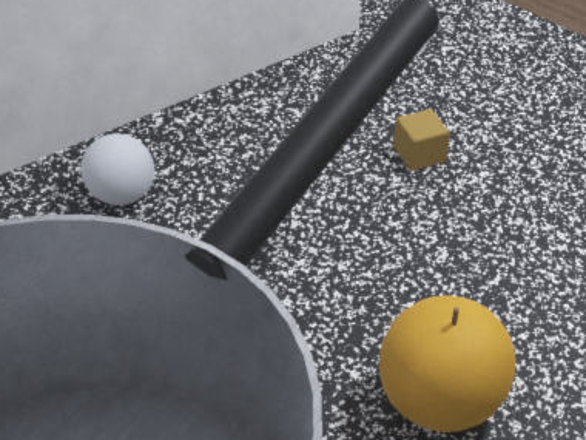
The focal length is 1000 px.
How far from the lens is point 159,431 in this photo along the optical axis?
1.560 ft

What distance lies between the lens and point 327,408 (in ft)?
1.600

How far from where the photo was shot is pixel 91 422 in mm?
480

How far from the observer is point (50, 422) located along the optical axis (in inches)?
18.92

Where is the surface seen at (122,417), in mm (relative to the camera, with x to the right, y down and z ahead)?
(-80, 94, 481)

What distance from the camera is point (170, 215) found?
584 millimetres

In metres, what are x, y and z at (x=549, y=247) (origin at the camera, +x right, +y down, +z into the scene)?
(0.147, 0.016, 0.563)

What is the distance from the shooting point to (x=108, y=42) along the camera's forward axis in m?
0.598

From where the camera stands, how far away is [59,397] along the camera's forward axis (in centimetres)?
49.0

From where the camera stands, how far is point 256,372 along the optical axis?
1.416ft

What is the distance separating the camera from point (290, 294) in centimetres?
54.1

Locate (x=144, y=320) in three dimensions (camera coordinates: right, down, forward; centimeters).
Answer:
(-6.6, 4.5, 45.7)
